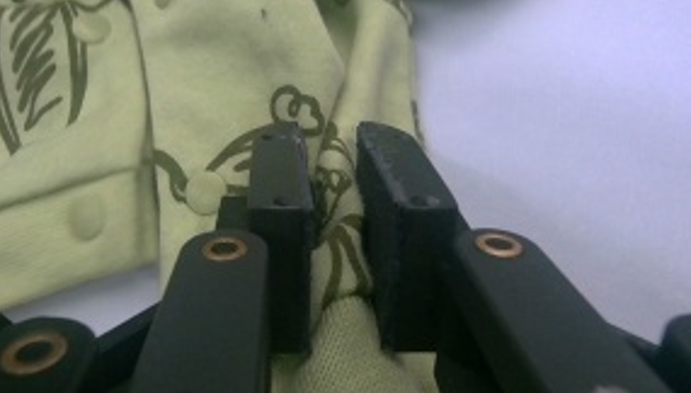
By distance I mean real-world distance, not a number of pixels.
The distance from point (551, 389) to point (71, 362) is 4.8 centimetres.
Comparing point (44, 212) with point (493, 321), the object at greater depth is point (44, 212).
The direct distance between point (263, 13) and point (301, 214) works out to 6.2 centimetres.
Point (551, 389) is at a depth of 5.2 centimetres.
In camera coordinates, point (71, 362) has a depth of 5.4 centimetres.
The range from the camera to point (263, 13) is 11.9 centimetres.
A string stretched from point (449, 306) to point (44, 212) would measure 9.0 centimetres.
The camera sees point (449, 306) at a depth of 7.7 centimetres.
